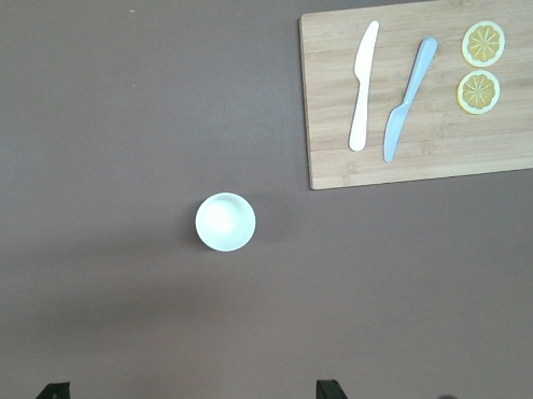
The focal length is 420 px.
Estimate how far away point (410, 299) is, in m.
0.634
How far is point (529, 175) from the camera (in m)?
0.605
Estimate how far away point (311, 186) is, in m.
0.597
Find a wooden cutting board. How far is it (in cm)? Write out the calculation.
Location: (338, 138)
Endpoints: (419, 2), (437, 178)
Size in the image = sqrt((437 - 419)^2 + (178 - 2)^2) = 177 px
Actual size ≈ 23.9 cm
Distance = focal length * actual size / size in the image = 420 * 23.9 / 177 = 56.7 cm
